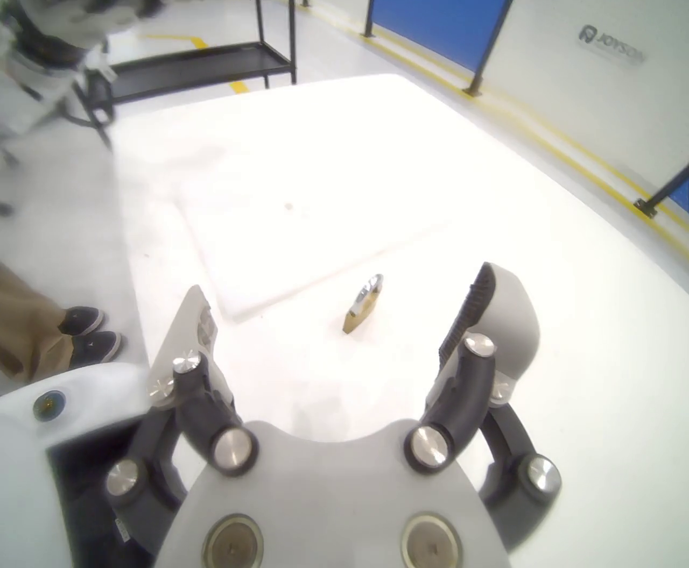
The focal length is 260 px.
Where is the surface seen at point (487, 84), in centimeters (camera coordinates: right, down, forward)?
(113.7, -147.1, 196.9)

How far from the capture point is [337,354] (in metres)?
0.227

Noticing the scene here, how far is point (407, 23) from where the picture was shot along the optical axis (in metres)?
2.320

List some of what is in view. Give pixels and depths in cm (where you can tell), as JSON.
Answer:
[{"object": "thin pale mat", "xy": [302, 214], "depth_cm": 31.3}, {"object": "lock", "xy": [364, 306]}]

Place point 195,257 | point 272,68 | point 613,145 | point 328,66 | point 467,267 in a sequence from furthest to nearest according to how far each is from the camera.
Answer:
point 328,66 > point 613,145 > point 272,68 > point 467,267 > point 195,257

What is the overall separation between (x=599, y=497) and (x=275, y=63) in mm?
1433

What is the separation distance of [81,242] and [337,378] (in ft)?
4.779

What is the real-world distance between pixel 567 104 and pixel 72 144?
3131 mm

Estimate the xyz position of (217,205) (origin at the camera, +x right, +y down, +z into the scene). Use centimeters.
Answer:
(-15.1, -7.9, 30.9)

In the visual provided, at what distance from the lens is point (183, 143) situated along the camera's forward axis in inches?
14.62

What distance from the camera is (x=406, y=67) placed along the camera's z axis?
2257 millimetres

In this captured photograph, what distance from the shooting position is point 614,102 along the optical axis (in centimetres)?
136.4

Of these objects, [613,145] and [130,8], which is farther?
[613,145]

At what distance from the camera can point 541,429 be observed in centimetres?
20.8

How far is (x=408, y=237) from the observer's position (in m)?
0.312

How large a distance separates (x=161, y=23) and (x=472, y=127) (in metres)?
3.440

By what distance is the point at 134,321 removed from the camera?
3.019 feet

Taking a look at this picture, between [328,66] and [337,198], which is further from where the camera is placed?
[328,66]
